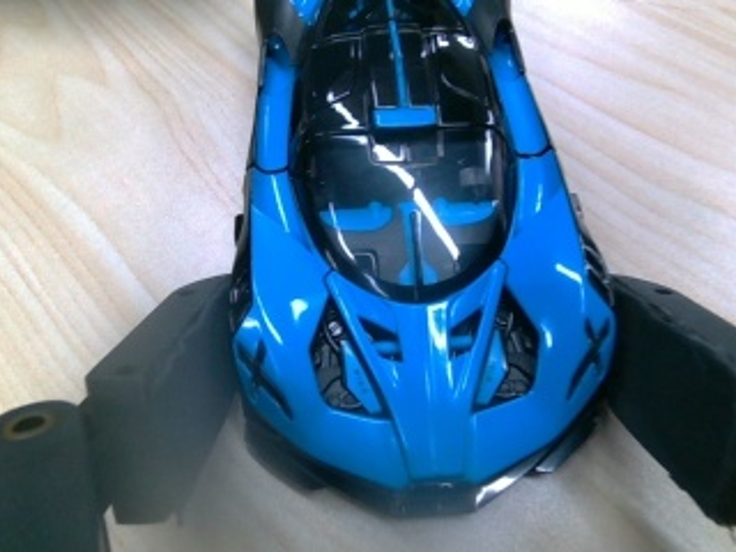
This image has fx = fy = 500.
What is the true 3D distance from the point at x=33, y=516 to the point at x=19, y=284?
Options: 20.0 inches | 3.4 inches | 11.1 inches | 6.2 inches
3.4 inches
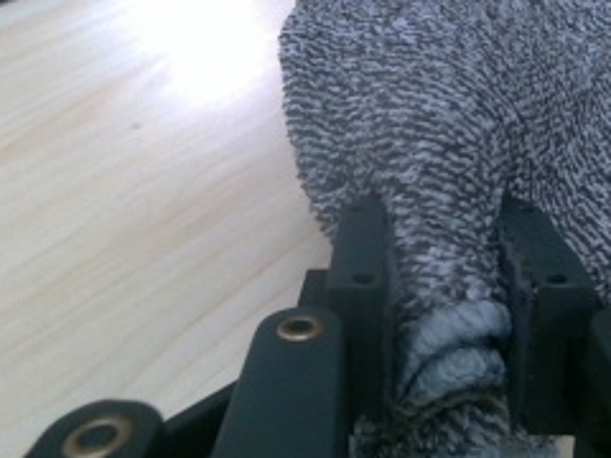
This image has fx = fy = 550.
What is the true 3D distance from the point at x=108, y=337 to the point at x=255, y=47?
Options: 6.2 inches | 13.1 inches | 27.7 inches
6.2 inches
